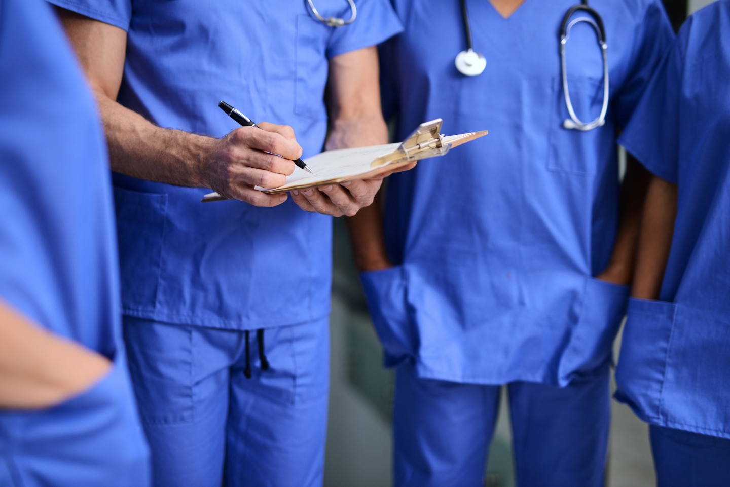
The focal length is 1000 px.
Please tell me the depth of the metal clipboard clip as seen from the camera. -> As far as I can tell, the metal clipboard clip is 102 centimeters from the camera.
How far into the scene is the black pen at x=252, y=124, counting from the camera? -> The black pen at x=252, y=124 appears at a camera distance of 114 centimeters.
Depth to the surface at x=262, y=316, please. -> The surface at x=262, y=316 has a depth from the camera of 128 centimeters.
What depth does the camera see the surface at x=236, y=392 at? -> From the viewpoint of this photo, the surface at x=236, y=392 is 132 centimeters away.
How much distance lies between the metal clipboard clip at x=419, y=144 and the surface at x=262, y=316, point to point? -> A straight line from the metal clipboard clip at x=419, y=144 to the surface at x=262, y=316 would be 37 centimeters long.
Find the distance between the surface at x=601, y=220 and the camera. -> The picture puts the surface at x=601, y=220 at a depth of 144 centimeters.
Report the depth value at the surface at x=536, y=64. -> The depth of the surface at x=536, y=64 is 137 centimeters.
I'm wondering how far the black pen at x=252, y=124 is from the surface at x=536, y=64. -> As the crow flies, the surface at x=536, y=64 to the black pen at x=252, y=124 is 44 centimeters.
